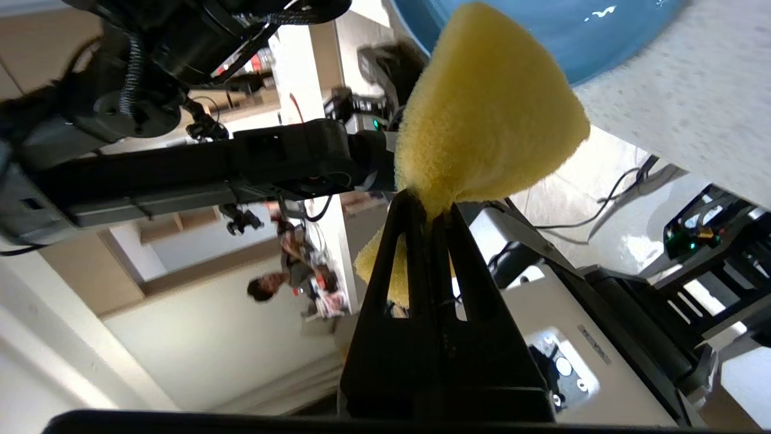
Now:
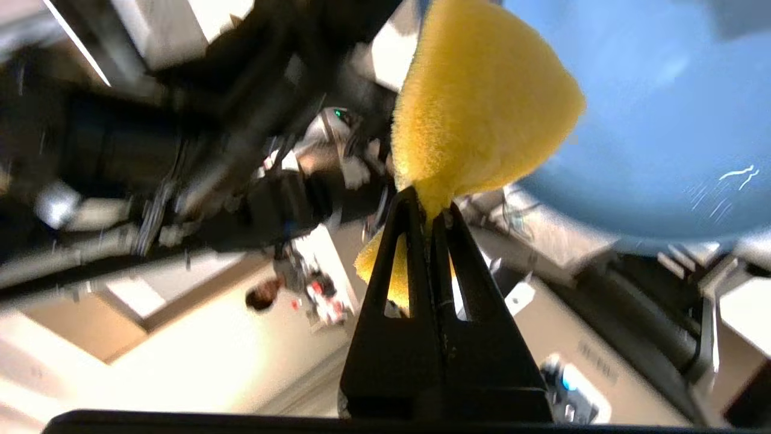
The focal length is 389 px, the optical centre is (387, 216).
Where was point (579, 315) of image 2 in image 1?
[583, 304]
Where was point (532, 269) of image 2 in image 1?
[545, 256]
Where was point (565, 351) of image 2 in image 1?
[563, 328]
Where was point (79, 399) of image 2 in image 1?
[65, 346]
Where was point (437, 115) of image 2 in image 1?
moved
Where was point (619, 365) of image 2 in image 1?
[614, 354]
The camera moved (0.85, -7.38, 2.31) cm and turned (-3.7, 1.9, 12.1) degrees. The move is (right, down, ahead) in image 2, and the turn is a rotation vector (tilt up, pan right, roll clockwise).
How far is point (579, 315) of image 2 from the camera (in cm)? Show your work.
In image 1: (583, 304)
Lens distortion: small
Corrected for the turn = (583, 304) rotated by (3.7, -1.9, -12.1) degrees = (577, 237)
Shift in y = 237 - 315 = -78 px
Pixels from centre = 237 - 216 = 21 px
Depth = (focal length * move down - pixels from centre * move ahead) / shift = (389 * (-7.38) - 21 * 2.31) / (-78) = (-2870.82 - 48.51) / (-78) = -2919.33 / (-78) = 37.4 cm
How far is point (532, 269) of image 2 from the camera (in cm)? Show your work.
In image 1: (545, 256)
Lens distortion: small
Corrected for the turn = (545, 256) rotated by (3.7, -1.9, -12.1) degrees = (532, 198)
Shift in y = 198 - 269 = -71 px
Pixels from centre = 198 - 216 = -18 px
Depth = (focal length * move down - pixels from centre * move ahead) / shift = (389 * (-7.38) - (-18) * 2.31) / (-71) = (-2870.82 - (-41.58)) / (-71) = -2829.24 / (-71) = 39.8 cm
